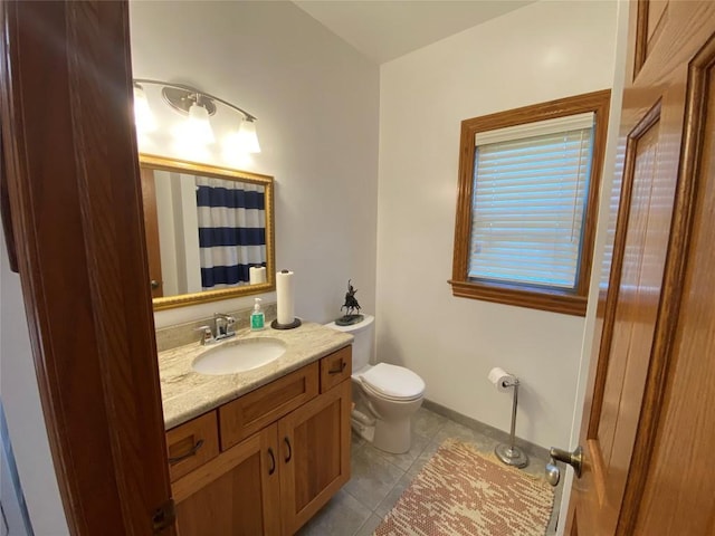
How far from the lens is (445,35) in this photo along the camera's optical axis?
1.85 meters

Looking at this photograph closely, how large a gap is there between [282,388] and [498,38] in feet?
7.16

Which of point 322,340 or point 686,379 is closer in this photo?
point 686,379

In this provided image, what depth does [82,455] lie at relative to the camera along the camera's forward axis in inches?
14.2

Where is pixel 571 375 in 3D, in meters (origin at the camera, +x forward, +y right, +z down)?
(1.68, 1.22, 0.61)

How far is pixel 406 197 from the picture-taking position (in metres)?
2.19

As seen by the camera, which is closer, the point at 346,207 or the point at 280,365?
the point at 280,365

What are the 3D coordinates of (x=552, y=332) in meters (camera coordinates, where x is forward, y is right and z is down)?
(1.71, 1.13, 0.37)

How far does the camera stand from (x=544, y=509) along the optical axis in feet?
4.88

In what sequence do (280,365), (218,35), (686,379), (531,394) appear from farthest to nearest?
(531,394), (218,35), (280,365), (686,379)

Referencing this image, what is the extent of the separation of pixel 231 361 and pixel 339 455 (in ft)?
2.27

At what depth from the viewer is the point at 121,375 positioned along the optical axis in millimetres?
375

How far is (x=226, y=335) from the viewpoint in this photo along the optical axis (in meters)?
1.41

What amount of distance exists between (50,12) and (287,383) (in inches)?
42.9

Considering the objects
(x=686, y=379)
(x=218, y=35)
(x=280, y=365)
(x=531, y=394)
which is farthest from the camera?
(x=531, y=394)

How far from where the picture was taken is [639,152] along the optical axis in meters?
0.49

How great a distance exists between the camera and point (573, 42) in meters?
1.52

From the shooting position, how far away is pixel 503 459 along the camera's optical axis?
5.92 ft

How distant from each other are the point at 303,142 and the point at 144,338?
5.22 ft

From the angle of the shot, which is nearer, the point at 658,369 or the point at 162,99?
the point at 658,369

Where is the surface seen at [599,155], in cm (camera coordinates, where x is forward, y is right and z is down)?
(150, 123, -57)

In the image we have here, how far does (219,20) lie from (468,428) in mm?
2751

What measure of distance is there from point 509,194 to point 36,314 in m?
2.02
